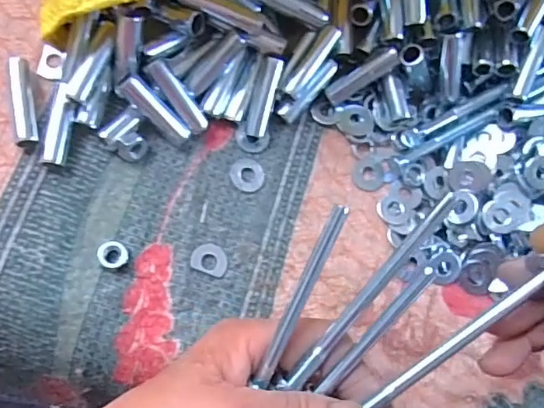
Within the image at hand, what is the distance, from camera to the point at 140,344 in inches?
9.75

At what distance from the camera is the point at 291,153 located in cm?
29.3

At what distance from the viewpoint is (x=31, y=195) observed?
25.0 centimetres

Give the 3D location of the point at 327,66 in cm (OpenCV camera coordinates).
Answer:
(3.0, -7.5, 29.1)

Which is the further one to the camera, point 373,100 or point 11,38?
point 373,100

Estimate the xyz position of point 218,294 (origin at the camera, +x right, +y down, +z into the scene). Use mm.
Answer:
(-27, 45, 262)

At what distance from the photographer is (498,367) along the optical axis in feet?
0.723

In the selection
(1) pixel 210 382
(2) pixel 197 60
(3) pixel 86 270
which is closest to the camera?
(1) pixel 210 382

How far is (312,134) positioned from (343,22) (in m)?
0.061

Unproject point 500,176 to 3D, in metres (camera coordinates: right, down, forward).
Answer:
(0.127, -0.015, 0.301)

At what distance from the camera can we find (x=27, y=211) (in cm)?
24.8

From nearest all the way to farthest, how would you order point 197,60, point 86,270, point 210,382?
1. point 210,382
2. point 86,270
3. point 197,60

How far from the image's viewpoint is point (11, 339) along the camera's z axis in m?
0.243

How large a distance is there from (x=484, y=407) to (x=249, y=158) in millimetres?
178

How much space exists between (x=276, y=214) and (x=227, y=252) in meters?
0.034

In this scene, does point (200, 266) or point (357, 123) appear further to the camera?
point (357, 123)

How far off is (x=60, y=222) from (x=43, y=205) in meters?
0.011

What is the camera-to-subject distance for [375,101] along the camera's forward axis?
0.304 metres

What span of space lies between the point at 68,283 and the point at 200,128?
10.1 centimetres

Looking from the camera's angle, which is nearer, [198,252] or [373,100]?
[198,252]

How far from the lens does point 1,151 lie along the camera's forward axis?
252mm

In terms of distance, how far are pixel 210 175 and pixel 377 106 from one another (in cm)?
10.4

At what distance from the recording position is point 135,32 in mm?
250
